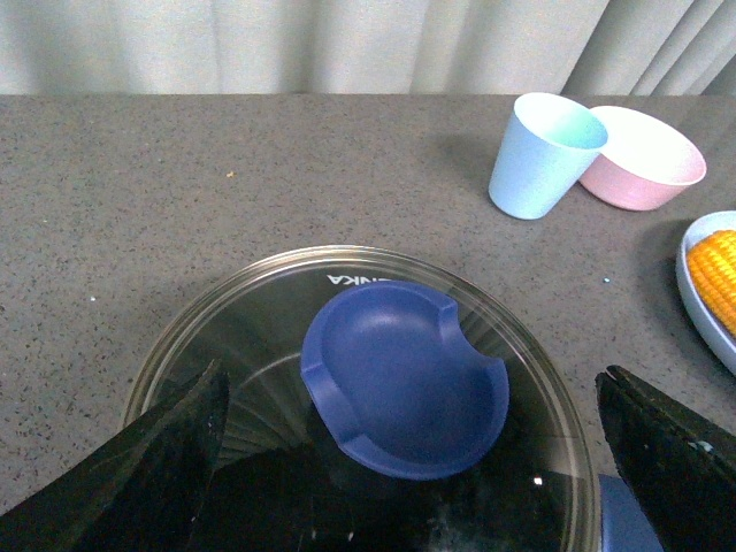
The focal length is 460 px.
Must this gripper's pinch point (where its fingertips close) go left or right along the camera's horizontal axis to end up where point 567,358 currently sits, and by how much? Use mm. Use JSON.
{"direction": "right", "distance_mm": 127}

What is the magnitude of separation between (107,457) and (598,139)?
384mm

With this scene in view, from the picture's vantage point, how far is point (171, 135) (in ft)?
1.26

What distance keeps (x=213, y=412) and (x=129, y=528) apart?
0.03 meters

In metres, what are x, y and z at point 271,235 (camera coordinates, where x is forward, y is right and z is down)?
(0.332, -0.069, -0.035)

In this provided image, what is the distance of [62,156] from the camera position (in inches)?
13.68

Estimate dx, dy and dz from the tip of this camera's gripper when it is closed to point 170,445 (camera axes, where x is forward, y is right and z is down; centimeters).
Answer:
(-2.5, -4.2, 0.6)

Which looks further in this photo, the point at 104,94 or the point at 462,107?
the point at 462,107

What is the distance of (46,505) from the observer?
2.41 inches

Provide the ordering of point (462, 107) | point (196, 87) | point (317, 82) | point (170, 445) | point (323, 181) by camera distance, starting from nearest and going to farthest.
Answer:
point (170, 445) → point (323, 181) → point (196, 87) → point (317, 82) → point (462, 107)

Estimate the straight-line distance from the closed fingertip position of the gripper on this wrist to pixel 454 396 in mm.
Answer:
37

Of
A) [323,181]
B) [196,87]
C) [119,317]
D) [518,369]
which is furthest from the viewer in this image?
[196,87]

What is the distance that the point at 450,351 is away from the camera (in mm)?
142

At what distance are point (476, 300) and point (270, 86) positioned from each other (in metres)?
0.34

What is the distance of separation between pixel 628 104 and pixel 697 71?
0.12 metres

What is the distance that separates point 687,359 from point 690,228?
0.12m

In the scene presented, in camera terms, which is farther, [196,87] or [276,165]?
[196,87]

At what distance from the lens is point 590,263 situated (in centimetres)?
37.6

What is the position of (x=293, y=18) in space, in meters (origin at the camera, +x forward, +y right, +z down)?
(0.409, -0.066, -0.237)

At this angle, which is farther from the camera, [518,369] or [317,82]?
[317,82]

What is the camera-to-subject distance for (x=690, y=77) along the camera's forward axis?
61.0 centimetres

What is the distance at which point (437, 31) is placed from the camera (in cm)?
47.3

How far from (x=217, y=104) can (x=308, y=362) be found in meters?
0.37

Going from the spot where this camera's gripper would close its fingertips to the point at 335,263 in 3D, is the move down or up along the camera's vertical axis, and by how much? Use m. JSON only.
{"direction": "up", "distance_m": 0.030}

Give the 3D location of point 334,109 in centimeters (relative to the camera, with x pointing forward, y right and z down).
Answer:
(45.4, -3.3, -17.2)

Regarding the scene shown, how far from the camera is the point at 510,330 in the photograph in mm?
203

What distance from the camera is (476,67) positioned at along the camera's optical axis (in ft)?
1.72
